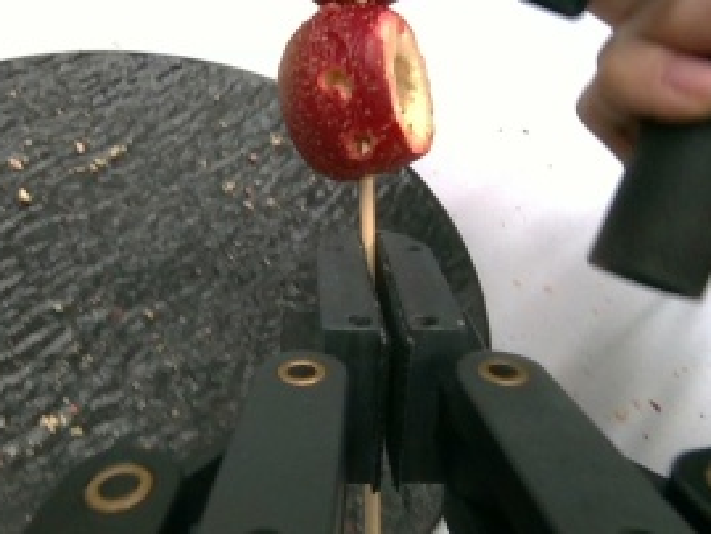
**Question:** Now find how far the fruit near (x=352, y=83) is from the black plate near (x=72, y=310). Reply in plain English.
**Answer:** It's about 0.115 m.

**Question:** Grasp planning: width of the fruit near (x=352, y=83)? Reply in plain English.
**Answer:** About 0.024 m across.

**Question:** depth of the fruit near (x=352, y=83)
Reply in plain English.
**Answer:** 0.089 m from the camera.

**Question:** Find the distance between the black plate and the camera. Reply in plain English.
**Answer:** Roughly 0.165 m from the viewpoint.

